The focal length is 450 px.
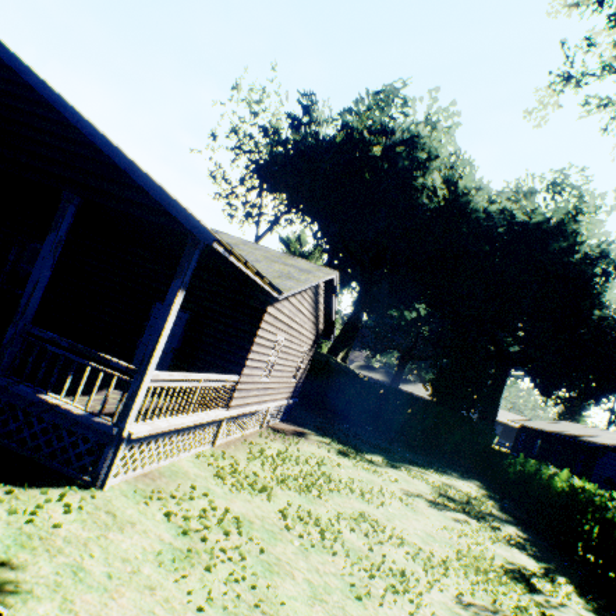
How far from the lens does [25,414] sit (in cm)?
961

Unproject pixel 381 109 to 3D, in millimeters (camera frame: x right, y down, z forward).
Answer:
(7520, -19894, 46300)

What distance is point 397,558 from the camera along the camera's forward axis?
8843mm

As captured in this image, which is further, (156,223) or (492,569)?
(492,569)

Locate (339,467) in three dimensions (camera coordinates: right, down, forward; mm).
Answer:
(1114, 5545, 15041)

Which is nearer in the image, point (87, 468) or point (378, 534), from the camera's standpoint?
point (87, 468)

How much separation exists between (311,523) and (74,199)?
7717 millimetres

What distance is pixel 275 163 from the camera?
40814 millimetres

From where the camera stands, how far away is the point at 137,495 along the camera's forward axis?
760 centimetres

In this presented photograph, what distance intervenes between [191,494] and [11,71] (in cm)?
856

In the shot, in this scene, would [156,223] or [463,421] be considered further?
[463,421]

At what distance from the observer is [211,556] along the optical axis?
632 cm

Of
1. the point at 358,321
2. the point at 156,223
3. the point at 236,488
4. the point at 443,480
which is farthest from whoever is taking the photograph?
the point at 358,321

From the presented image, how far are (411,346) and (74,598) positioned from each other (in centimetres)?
7227

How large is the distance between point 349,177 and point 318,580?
39459mm

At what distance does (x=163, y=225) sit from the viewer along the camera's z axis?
7.84 meters

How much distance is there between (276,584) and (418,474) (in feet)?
47.1

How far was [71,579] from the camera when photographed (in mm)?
4938

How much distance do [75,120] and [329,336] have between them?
1677 cm

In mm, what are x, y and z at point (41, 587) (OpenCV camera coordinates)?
(-2817, 2967, 4651)

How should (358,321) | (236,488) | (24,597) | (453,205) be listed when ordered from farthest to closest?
1. (358,321)
2. (453,205)
3. (236,488)
4. (24,597)

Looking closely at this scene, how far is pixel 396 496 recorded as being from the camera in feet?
45.6

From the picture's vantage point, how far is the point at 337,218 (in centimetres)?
4674
